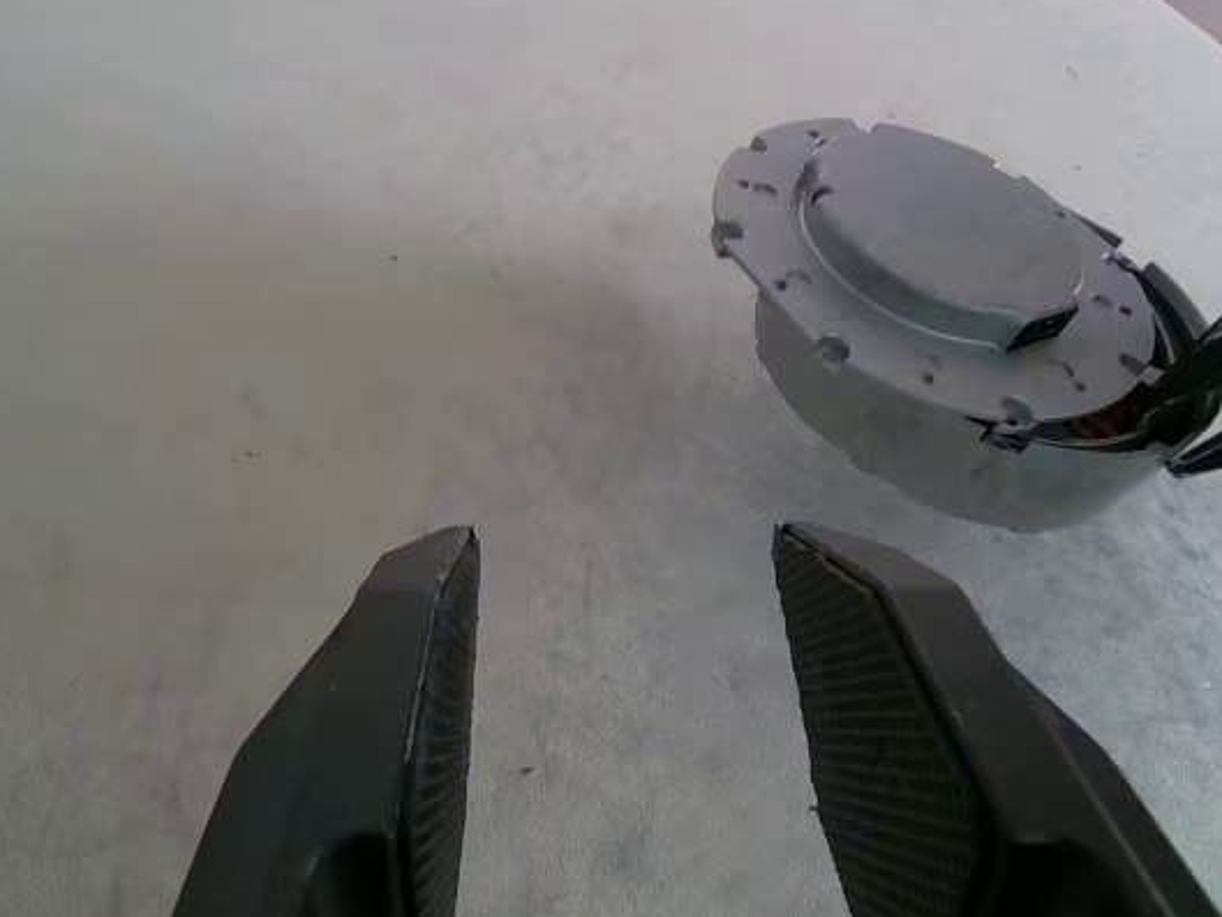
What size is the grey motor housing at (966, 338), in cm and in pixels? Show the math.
Physical size ≈ 10.1 cm
Edge pixels: (719, 176), (1161, 466)
Size in the image = √((1161 − 719)² + (466 − 176)²) = 529 px
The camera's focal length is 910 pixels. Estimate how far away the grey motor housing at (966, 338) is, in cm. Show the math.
Distance from the camera = focal length × physical size ÷ size in the image = 910 × 10.1 ÷ 529 = 17.4 cm
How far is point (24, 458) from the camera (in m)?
0.16
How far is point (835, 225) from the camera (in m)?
0.17
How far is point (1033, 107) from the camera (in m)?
0.37
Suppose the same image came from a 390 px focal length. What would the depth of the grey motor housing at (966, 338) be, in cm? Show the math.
Distance from the camera = focal length × physical size ÷ size in the image = 390 × 10.1 ÷ 529 = 7.4 cm
